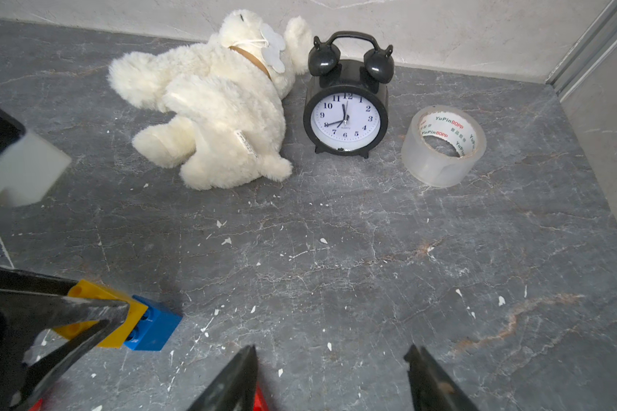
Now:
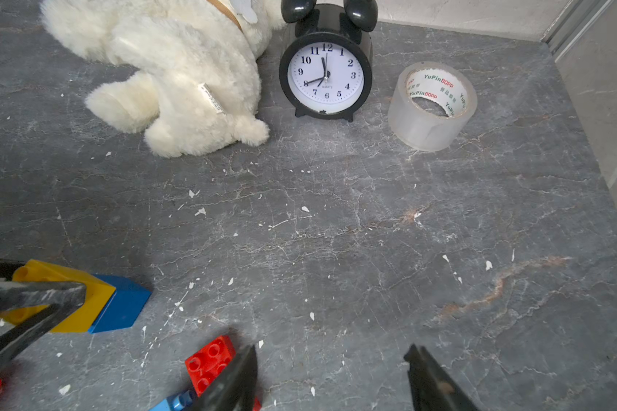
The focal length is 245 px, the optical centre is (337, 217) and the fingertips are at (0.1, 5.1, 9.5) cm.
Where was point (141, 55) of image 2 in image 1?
[188, 107]
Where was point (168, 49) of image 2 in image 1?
[211, 102]
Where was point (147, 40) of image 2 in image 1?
[195, 95]
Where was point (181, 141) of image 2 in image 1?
[213, 177]
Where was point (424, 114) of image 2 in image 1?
[436, 154]
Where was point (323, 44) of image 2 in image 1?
[345, 94]
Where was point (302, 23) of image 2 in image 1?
[326, 76]
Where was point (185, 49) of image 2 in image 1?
[226, 102]
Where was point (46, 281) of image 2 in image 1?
[100, 299]
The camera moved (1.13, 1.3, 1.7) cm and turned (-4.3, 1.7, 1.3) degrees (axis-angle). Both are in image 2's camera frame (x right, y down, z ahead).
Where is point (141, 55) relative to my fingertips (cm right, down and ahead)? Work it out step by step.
Same point in image 1: (188, 107)
Lens distortion: small, but non-square pixels can throw off triangulation
Estimated depth ≈ 18.8 cm
Right of the camera ≈ -15.0 cm
Down from the camera ≈ -11.6 cm
From the fingertips = (right, down, depth) - fingertips = (-15.0, -11.6, 18.8) - (0.1, 5.1, 9.5) = (-15.1, -16.7, 9.3) cm
Between the fingers? no
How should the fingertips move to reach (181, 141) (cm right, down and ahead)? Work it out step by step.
Same point in image 1: (213, 177)
Lens distortion: small
Without the rotation = (213, 177) rotated by (4.3, -1.7, -1.3) degrees = (201, 160)
Disparity in x = 201 - 181 = 20 px
Pixels from centre = 201 - 337 = -136 px
Depth = (focal length * move right - pixels from centre * move ahead) / disparity = (245 * 1.13 - (-136) * 1.7) / 20 = (276.85 - (-231.2)) / 20 = 508.05 / 20 = 25.4 cm
Right of the camera ≈ -16.1 cm
Down from the camera ≈ -7.3 cm
From the fingertips = (right, down, depth) - fingertips = (-16.1, -7.3, 25.4) - (0.1, 5.1, 9.5) = (-16.2, -12.4, 15.9) cm
Between the fingers? no
